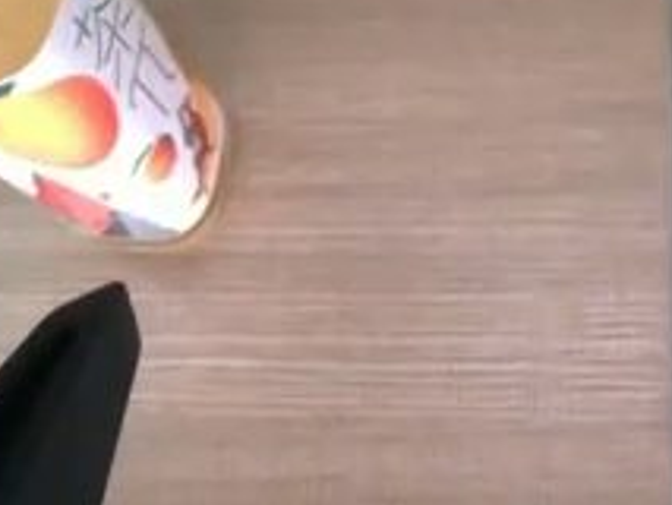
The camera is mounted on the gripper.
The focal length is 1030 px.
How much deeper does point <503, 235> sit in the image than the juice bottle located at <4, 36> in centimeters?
approximately 9.1 centimetres
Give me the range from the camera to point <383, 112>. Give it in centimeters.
approximately 40.0 centimetres
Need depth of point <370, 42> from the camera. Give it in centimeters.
approximately 41.2 centimetres
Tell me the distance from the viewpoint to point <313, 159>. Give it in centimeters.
approximately 40.0 centimetres
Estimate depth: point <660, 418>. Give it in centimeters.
approximately 33.6 centimetres
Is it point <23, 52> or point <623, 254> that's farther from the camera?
point <623, 254>
